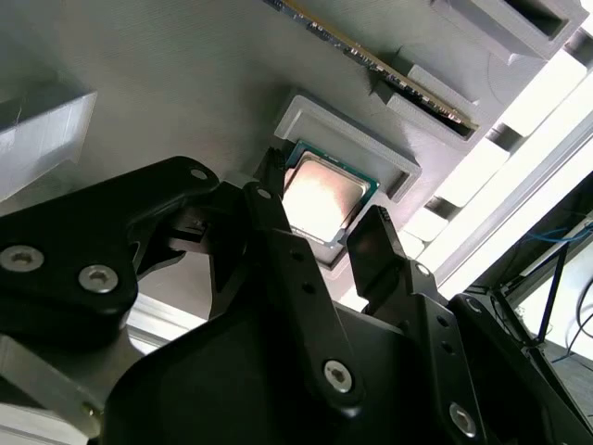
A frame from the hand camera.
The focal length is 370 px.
Please compute the straight-line distance between pixel (41, 189) and pixel (95, 39). Report lengths in meters. A rough figure will do. Leave out the unit. -> 0.07
What's the camera's distance to pixel (414, 339), in meters? A rough figure will do. Leave out the unit. -> 0.09
Please report the distance between the lens and pixel (183, 238). Report lengths in meters. A rough figure will do. Leave out the unit. -> 0.11
What's nearer the camera in this picture, pixel (194, 273) or pixel (298, 299)? -> pixel (298, 299)
Of pixel (281, 300) and pixel (41, 189), which one is farther from the camera? -> pixel (41, 189)
Quick sanity check: pixel (95, 39) more than 0.07 meters out from the camera? -> yes
Pixel (298, 299) from pixel (414, 339), distance, in meters? A rough figure will do. Leave out the unit. -> 0.03
What distance separates pixel (194, 273) from pixel (183, 238), in meters? A rough figure will do. Leave out the unit. -> 0.08
